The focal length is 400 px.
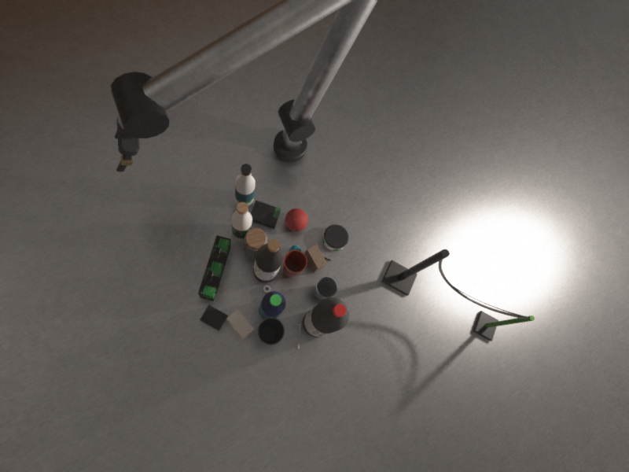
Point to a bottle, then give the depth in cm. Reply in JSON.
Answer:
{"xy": [325, 318], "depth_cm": 102.2}

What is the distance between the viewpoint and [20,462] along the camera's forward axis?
3.370 ft

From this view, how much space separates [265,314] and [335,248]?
330 millimetres

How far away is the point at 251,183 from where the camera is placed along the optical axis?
3.957 feet

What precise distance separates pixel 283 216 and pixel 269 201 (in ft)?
0.232

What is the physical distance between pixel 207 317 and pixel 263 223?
34.5cm

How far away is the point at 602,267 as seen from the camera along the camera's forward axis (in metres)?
1.542

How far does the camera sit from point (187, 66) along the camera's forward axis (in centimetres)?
80.3

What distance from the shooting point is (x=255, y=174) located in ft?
4.563

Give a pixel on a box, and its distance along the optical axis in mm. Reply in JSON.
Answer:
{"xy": [215, 268], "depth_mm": 1177}

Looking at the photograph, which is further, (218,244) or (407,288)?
(407,288)

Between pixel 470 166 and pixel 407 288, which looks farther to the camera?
pixel 470 166

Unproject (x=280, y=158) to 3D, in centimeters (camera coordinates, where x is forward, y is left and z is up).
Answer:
(142.1, 12.0, 27.2)

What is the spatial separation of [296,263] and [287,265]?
3.4 centimetres

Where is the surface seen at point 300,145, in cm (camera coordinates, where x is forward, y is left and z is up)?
(141.7, 4.8, 31.5)

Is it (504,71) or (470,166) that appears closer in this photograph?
(470,166)

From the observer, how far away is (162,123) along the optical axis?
0.843m

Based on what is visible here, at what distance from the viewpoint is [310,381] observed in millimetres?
1218

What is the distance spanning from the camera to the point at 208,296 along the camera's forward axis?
117.3 centimetres
